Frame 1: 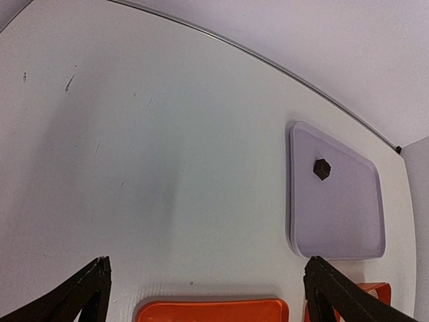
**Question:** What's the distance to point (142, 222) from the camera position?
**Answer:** The distance from the camera to point (142, 222) is 21.2 centimetres.

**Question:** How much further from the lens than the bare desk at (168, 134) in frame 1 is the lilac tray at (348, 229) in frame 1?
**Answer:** Compared with the bare desk at (168, 134) in frame 1, the lilac tray at (348, 229) in frame 1 is farther from the lens by 8.0 centimetres.

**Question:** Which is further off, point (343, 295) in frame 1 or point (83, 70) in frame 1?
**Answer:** Comparing how far point (343, 295) in frame 1 and point (83, 70) in frame 1 are from the camera, the farther is point (83, 70) in frame 1.

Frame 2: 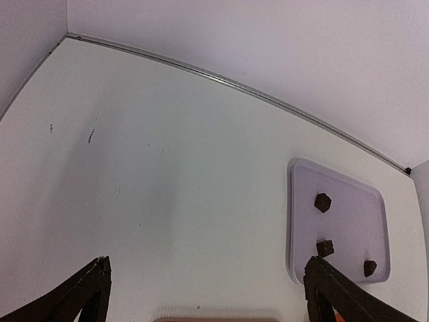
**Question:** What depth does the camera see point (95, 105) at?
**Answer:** The photo places point (95, 105) at a depth of 30.5 centimetres.

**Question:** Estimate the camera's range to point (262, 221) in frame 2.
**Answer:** Point (262, 221) in frame 2 appears at a camera distance of 31.4 centimetres.

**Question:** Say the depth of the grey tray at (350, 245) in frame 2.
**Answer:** The distance between the camera and the grey tray at (350, 245) in frame 2 comes out to 35.0 centimetres.

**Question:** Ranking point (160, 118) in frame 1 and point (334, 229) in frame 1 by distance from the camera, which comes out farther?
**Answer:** From the camera's viewpoint, the farther of point (160, 118) in frame 1 and point (334, 229) in frame 1 is point (334, 229) in frame 1.

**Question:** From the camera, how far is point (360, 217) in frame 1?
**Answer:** Measured from the camera, point (360, 217) in frame 1 is 36.8 centimetres away.

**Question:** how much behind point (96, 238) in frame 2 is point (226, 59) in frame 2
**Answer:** Behind point (96, 238) in frame 2, at a greater camera distance, sits point (226, 59) in frame 2, by 18.3 centimetres.

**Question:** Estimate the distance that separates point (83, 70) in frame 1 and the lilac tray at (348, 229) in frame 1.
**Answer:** The straight-line distance between point (83, 70) in frame 1 and the lilac tray at (348, 229) in frame 1 is 47.9 centimetres.

